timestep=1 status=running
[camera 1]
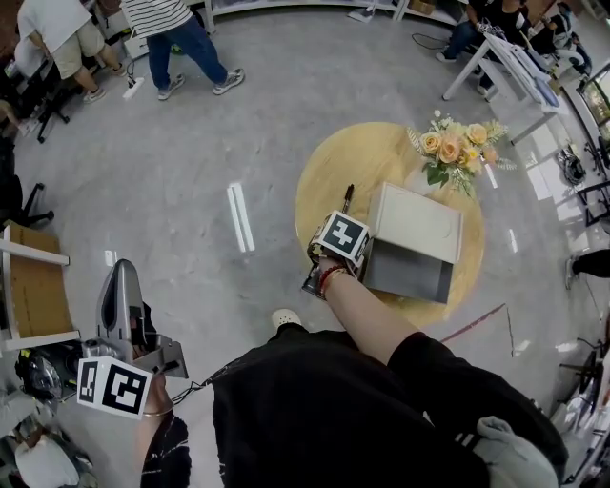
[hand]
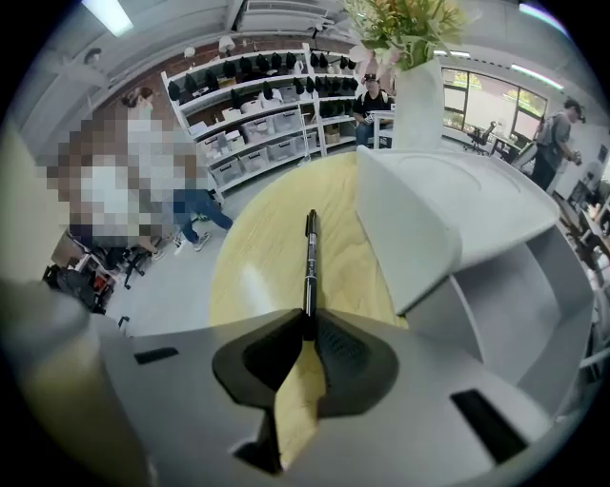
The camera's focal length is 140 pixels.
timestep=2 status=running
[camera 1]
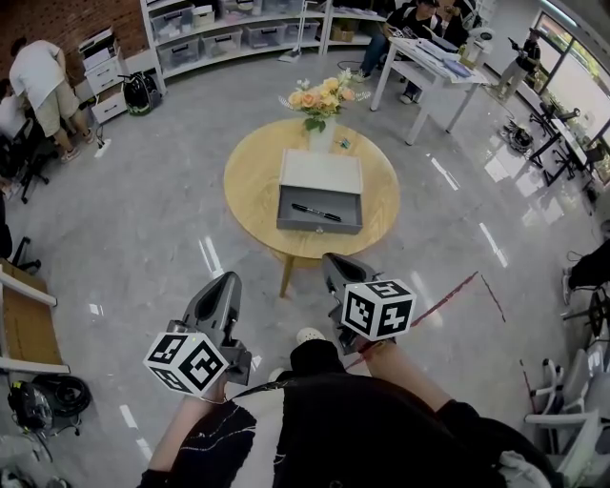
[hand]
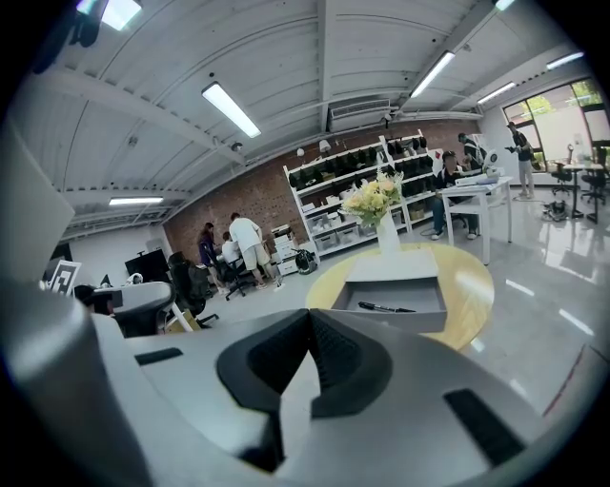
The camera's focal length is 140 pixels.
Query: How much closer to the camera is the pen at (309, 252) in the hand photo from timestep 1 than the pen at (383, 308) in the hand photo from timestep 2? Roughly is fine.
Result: 15 cm
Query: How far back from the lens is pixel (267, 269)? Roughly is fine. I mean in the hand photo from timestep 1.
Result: 15 cm
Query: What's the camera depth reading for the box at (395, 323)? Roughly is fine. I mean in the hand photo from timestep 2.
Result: 22 cm
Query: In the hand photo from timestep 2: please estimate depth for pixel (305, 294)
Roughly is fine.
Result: 187 cm
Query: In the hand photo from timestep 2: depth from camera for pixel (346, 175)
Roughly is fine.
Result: 241 cm
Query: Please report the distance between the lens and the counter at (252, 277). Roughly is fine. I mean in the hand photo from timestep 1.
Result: 14 cm
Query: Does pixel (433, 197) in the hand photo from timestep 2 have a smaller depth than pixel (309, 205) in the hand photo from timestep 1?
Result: No
